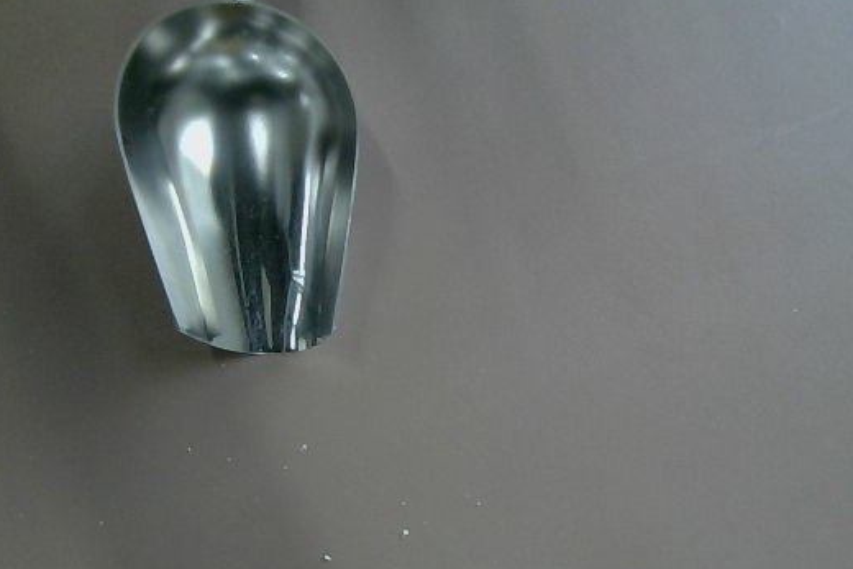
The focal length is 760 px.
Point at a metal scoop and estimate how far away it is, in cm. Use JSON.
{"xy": [237, 107], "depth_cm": 32.1}
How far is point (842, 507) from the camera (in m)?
0.394
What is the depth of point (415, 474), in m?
0.372
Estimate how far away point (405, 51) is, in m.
0.355
